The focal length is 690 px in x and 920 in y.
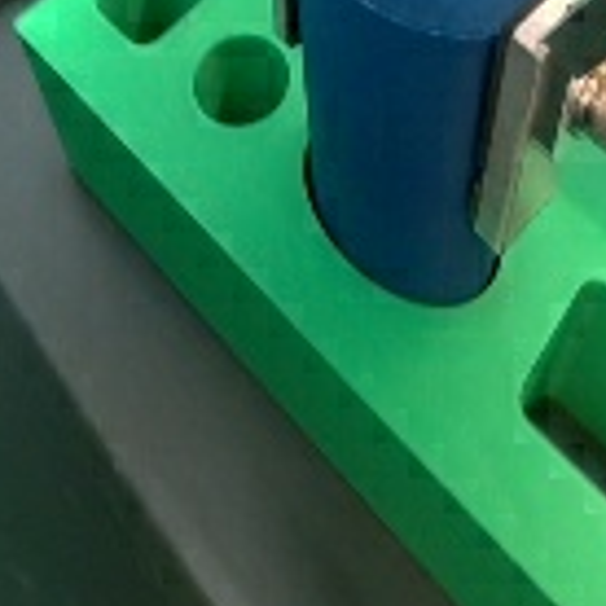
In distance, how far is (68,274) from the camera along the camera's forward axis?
227mm

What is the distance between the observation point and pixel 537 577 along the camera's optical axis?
135 millimetres

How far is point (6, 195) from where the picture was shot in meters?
0.242

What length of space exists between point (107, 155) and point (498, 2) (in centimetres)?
12.4

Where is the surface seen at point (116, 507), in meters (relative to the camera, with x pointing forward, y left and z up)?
(0.189, 0.049, -0.040)

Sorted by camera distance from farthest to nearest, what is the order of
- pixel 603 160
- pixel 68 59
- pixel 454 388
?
pixel 68 59 > pixel 603 160 > pixel 454 388

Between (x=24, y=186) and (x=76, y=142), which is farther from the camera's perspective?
(x=24, y=186)

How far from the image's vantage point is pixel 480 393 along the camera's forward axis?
0.151m

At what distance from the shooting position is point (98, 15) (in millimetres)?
204

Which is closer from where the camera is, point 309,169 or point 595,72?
point 595,72

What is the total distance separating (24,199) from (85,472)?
0.089m

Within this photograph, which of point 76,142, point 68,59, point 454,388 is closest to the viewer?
point 454,388

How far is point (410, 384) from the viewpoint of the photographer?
0.152 m

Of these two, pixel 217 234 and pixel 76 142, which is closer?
pixel 217 234

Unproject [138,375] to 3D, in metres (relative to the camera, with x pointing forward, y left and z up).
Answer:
(0.212, 0.049, -0.016)

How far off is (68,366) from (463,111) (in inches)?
5.54

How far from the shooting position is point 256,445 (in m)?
0.201

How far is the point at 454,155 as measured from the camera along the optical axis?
0.433ft

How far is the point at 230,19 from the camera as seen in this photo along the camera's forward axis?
0.201 metres

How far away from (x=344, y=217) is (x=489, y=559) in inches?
2.53

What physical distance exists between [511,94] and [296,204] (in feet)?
0.230

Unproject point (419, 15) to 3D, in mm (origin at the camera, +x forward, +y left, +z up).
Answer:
(113, -20, 37)

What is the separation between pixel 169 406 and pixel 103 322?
0.032 m
